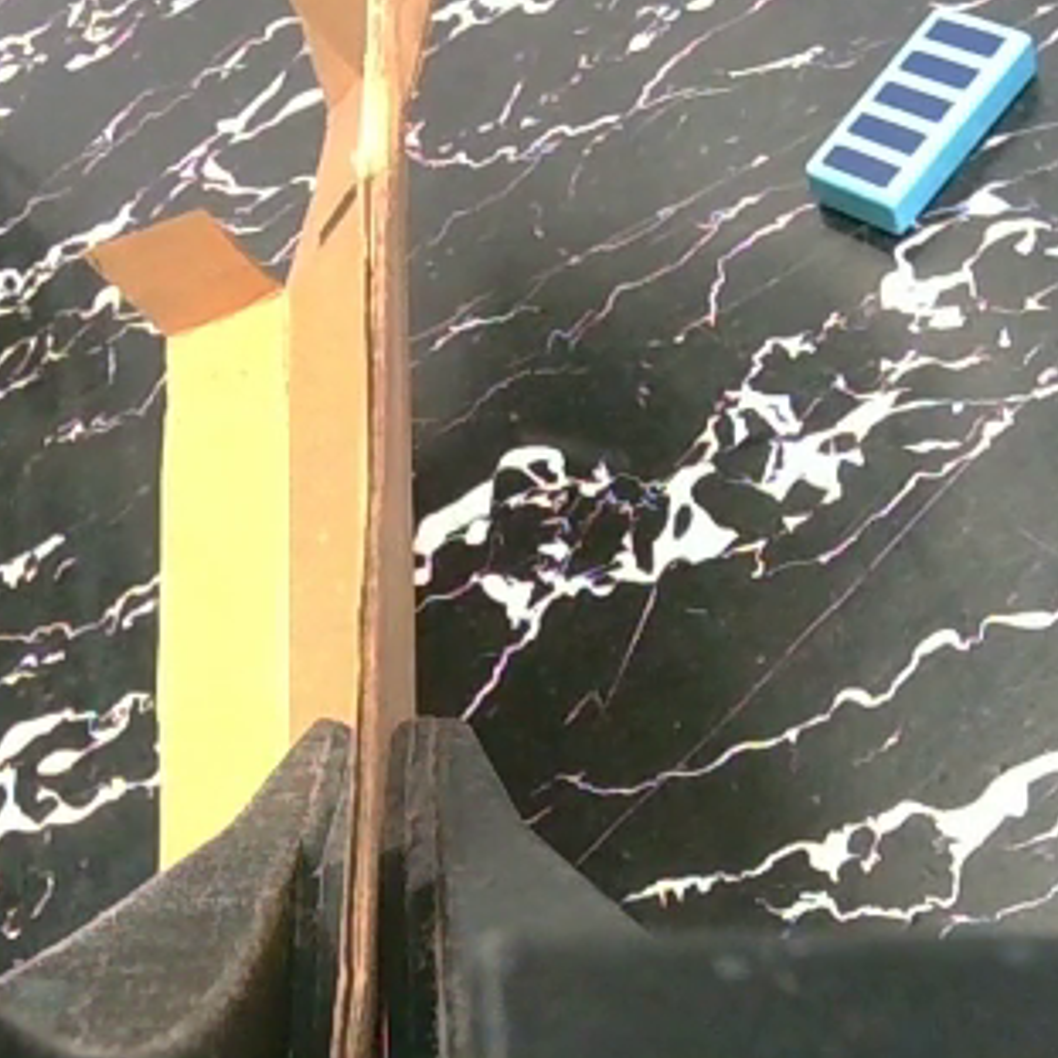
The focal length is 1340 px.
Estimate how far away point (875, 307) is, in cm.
34.2
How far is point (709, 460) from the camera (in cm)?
34.8
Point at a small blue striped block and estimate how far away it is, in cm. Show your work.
Position in the image: (954, 76)
Endpoints: (845, 212), (997, 25)
Apparent size = √((997 − 845)² + (212 − 25)²) = 241 px
True size ≈ 6.1 cm
Depth = focal length × true size / apparent size = 1340 × 6.1 / 241 = 33.9 cm
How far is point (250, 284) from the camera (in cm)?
41.9
